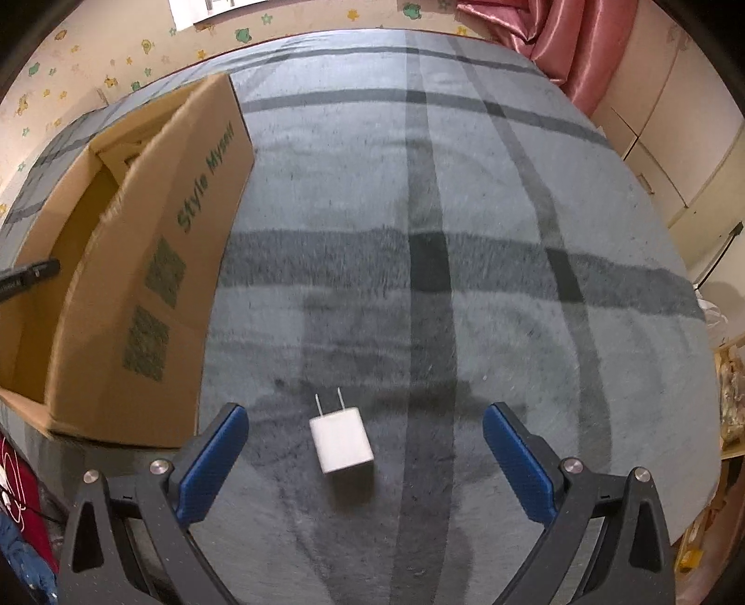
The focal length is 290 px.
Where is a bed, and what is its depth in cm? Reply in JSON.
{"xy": [465, 209], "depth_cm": 21.6}
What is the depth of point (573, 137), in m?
0.278
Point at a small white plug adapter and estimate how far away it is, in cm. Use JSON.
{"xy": [342, 445], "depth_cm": 13.4}
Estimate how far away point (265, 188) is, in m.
0.236
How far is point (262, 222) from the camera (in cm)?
21.8
